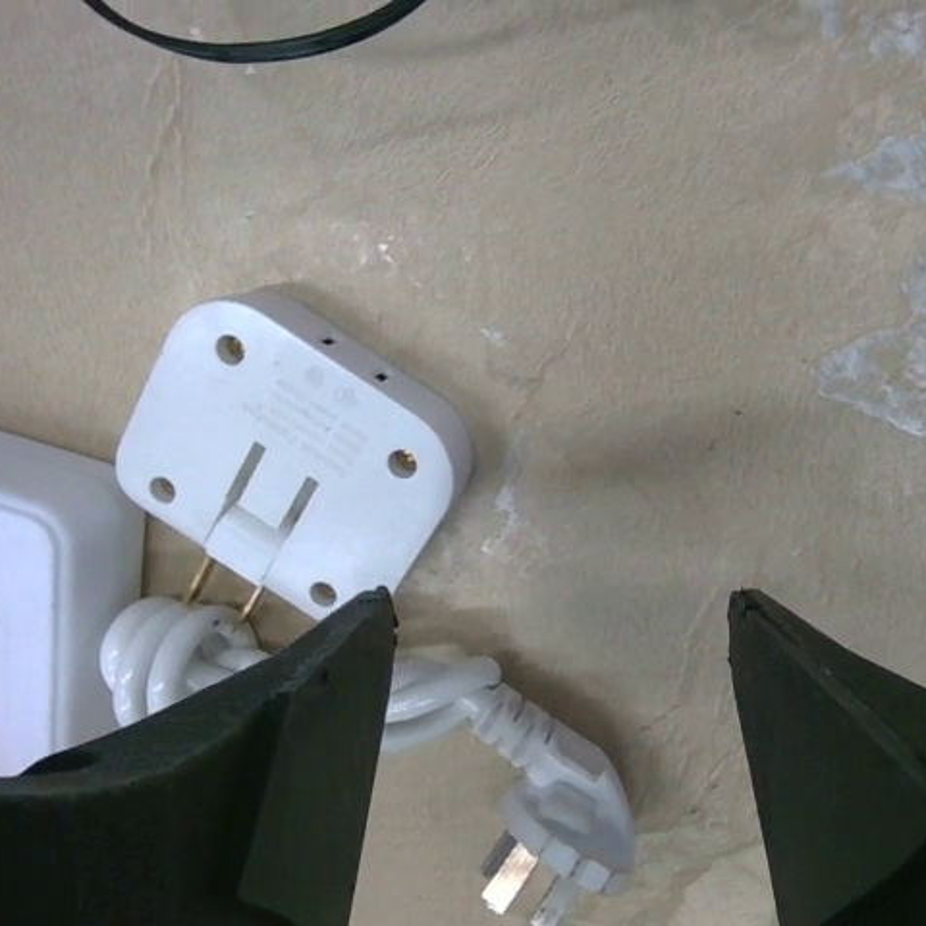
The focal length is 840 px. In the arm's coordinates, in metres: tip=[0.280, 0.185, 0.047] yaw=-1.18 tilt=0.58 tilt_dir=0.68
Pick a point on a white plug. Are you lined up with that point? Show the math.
White plug: pixel (294, 458)
Going straight down, the gripper lands at: (592, 555)
Offset right in the picture ≈ -0.058 m
Offset up in the picture ≈ 0.023 m
Picture right, in the arm's axes = (cos(yaw), sin(yaw)) = (cos(-1.18), sin(-1.18)) = (0.381, -0.925)
Picture up, in the arm's axes = (-sin(yaw), cos(yaw)) = (0.925, 0.381)
Move = offset right × picture right + offset up × picture up = -0.058 × (0.381, -0.925) + 0.023 × (0.925, 0.381) = (-0.001, 0.062) m
New position = tip + move = (0.280, 0.185) + (-0.001, 0.062) = (0.279, 0.247) m
Length of the move = √((-0.001)² + 0.062²) = 0.062 m
Lined up (within 0.02 m)? 0.062 ≥ 0.02, so no
